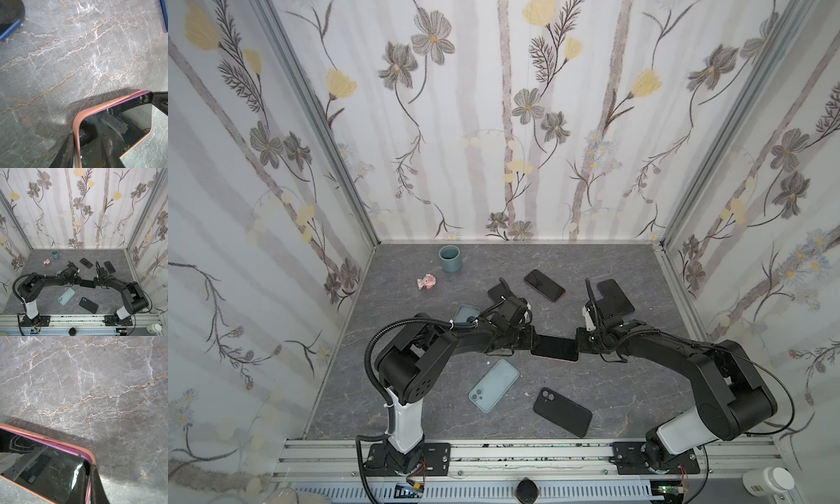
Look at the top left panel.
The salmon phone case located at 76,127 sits 14 millimetres from the gripper's fingertips.
